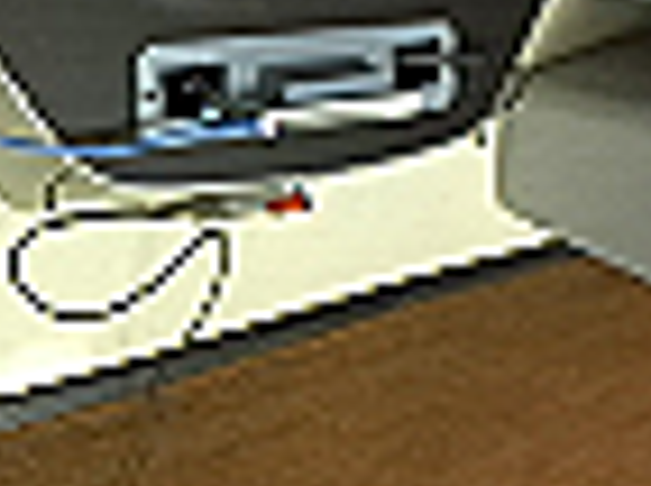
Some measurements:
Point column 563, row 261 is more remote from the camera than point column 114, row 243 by 47.8 cm.
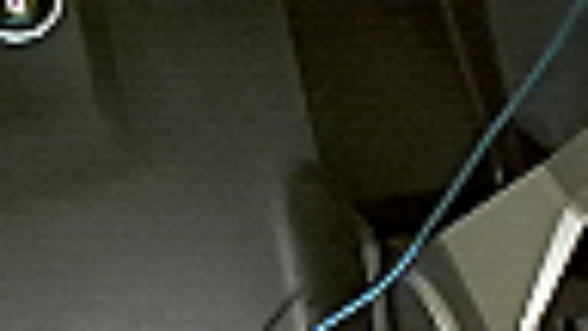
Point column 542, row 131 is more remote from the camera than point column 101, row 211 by 16.4 cm.
